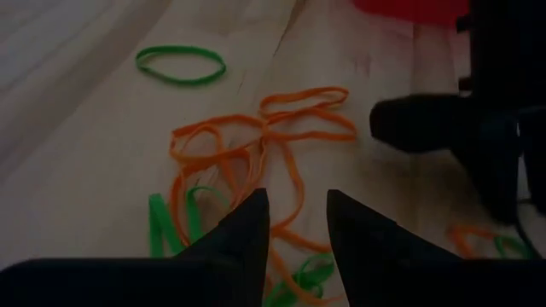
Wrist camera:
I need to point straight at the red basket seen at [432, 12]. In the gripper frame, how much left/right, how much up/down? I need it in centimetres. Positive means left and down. [-17.4, -10.5]
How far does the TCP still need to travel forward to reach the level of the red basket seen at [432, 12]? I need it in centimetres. 26.4
